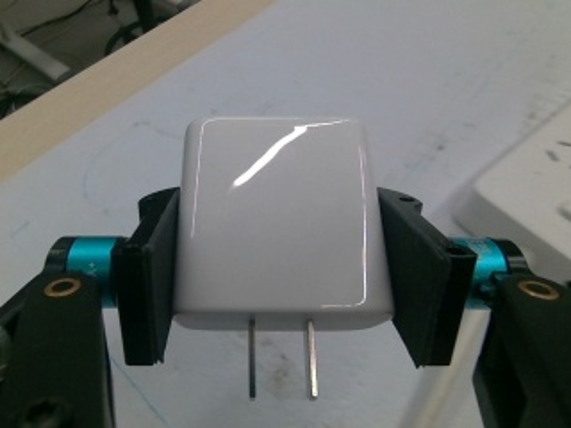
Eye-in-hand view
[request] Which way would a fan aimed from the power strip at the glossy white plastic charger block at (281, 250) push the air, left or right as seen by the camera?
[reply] left
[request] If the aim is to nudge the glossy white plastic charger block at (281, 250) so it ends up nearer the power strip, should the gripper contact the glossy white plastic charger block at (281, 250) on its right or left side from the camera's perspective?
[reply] left
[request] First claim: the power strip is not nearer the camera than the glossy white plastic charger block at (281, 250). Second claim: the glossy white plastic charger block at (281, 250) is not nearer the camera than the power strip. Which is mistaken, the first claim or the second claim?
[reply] the second claim
